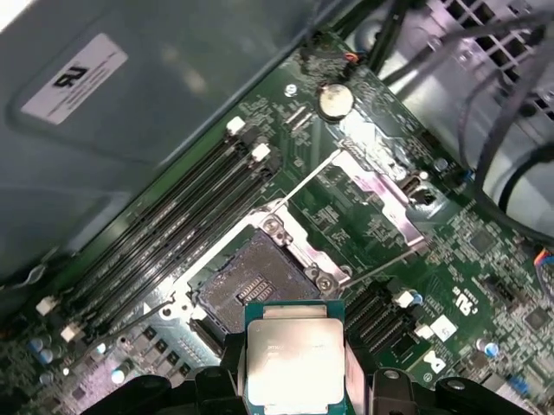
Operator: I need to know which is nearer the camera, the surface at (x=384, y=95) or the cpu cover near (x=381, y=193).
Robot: the cpu cover near (x=381, y=193)
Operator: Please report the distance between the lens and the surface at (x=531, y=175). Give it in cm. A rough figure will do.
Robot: 22 centimeters
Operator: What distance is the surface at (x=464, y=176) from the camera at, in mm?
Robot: 191 millimeters
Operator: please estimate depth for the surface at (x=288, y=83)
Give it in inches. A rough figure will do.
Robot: 8 inches
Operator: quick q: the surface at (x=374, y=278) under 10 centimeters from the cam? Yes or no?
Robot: no
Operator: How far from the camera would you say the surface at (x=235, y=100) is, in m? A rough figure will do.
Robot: 0.20 meters
